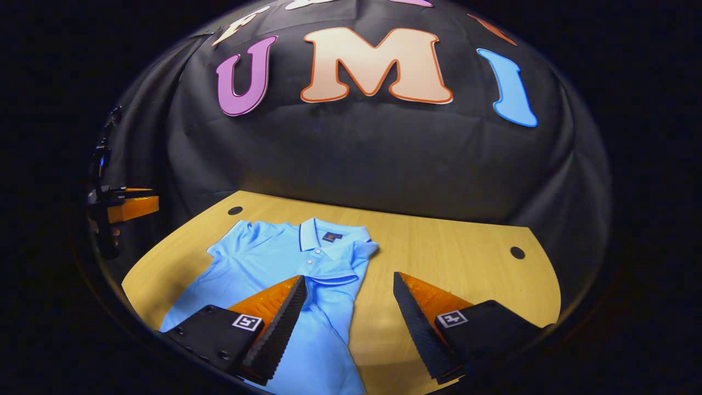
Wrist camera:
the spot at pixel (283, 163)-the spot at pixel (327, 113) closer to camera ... The spot at pixel (327, 113).
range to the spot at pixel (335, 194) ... 19.6 in.
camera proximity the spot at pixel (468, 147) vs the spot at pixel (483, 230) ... The spot at pixel (468, 147).
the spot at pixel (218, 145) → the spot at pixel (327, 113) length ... 15.5 in.
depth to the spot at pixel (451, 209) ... 16.4 in.
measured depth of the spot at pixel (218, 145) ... 16.9 in.
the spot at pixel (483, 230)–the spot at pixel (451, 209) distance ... 4.8 in.
